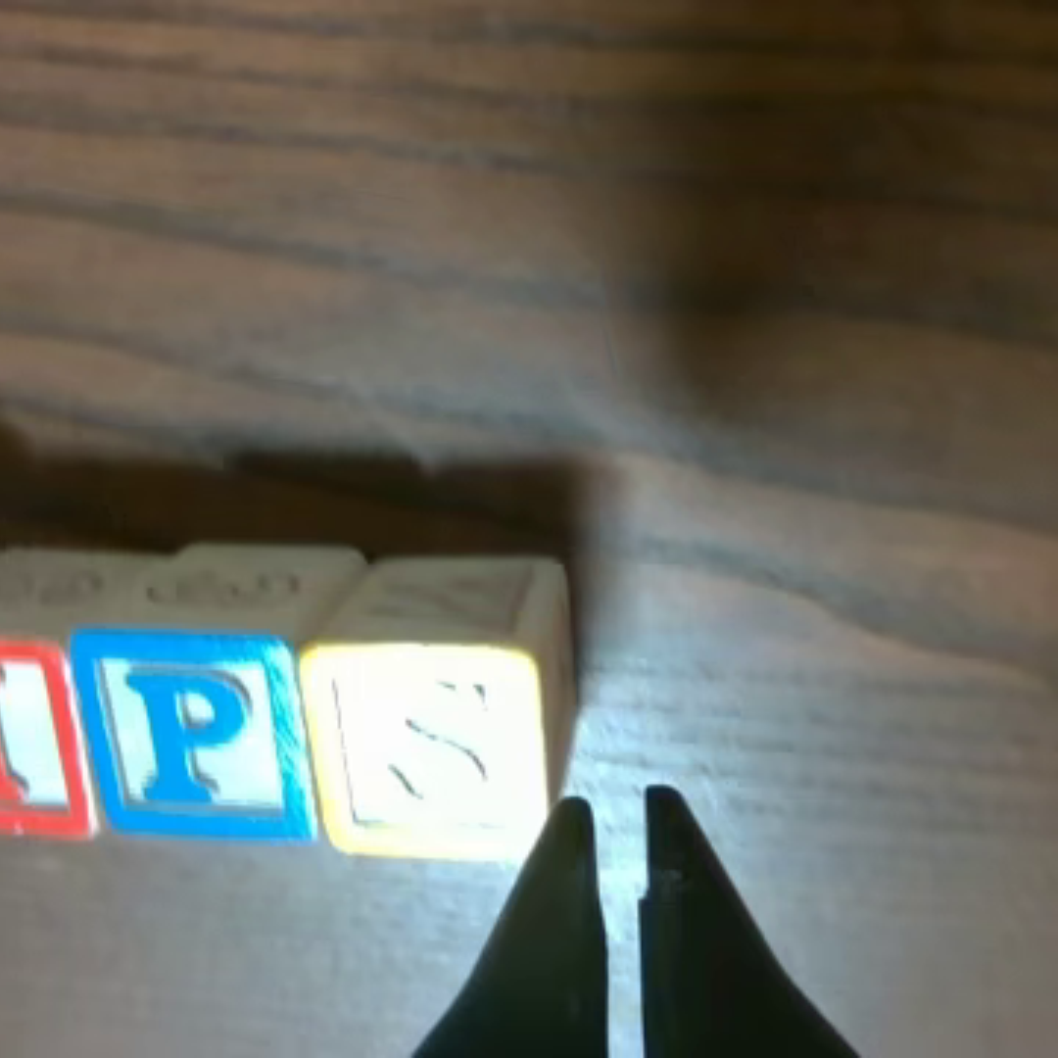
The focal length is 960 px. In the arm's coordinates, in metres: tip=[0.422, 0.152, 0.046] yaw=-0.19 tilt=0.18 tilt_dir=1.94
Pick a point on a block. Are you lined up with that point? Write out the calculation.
Block: pixel (439, 659)
Spot straight below the gripper: (624, 657)
Offset right in the picture ≈ -0.020 m
Offset up in the picture ≈ 0.012 m
Picture right, in the arm's axes = (cos(yaw), sin(yaw)) = (cos(-0.19), sin(-0.19)) = (0.982, -0.189)
Picture up, in the arm's axes = (-sin(yaw), cos(yaw)) = (0.189, 0.982)
Move = offset right × picture right + offset up × picture up = -0.020 × (0.982, -0.189) + 0.012 × (0.189, 0.982) = (-0.017, 0.016) m
Target = tip + move = (0.422, 0.152) + (-0.017, 0.016) = (0.405, 0.168) m
Length of the move = √((-0.017)² + 0.016²) = 0.023 m
Lined up (within 0.02 m)? 0.023 ≥ 0.02, so no
